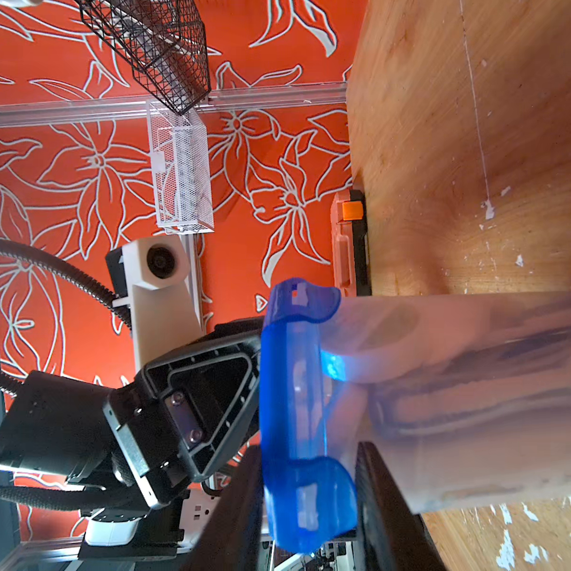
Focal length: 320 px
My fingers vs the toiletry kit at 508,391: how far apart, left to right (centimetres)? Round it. right 6cm
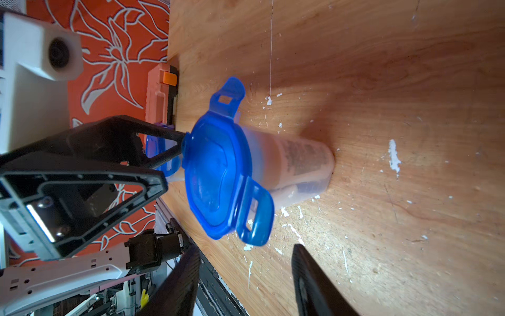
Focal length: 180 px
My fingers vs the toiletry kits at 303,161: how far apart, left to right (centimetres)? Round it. right 5cm
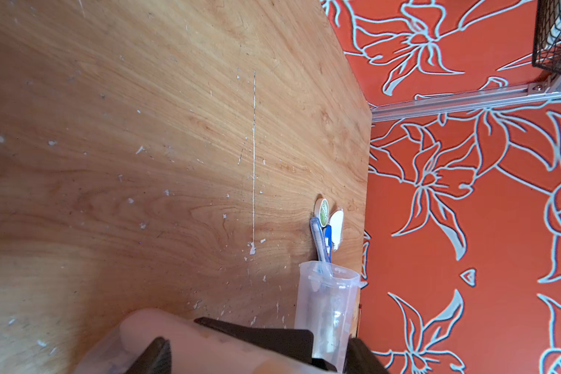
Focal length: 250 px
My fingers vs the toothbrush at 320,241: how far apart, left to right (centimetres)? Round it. right 9cm
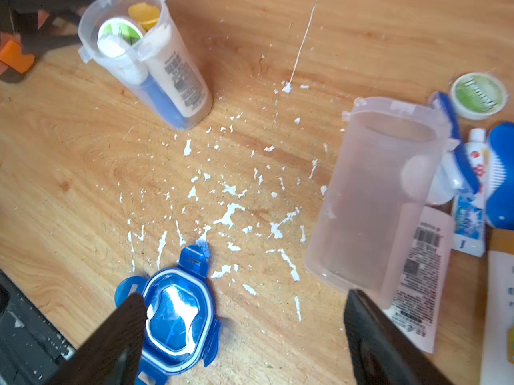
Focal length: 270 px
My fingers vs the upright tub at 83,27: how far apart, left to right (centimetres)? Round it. left 14cm
